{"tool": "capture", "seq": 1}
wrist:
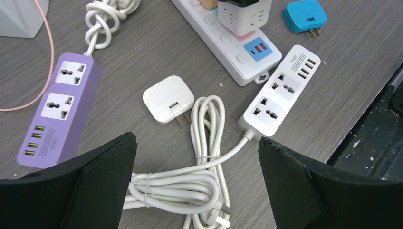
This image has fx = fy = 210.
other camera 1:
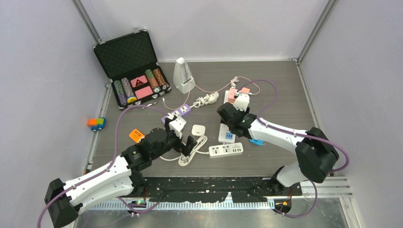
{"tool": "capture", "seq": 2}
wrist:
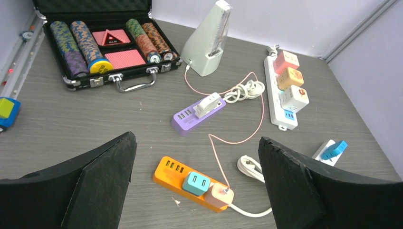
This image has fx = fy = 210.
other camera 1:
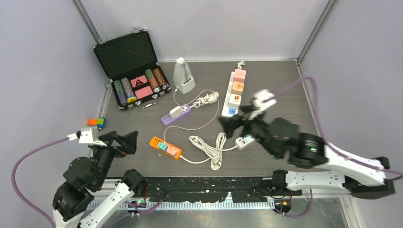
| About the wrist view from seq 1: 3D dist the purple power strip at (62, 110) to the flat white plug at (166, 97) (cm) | 14 |
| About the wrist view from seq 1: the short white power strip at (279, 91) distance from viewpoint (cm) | 29 |
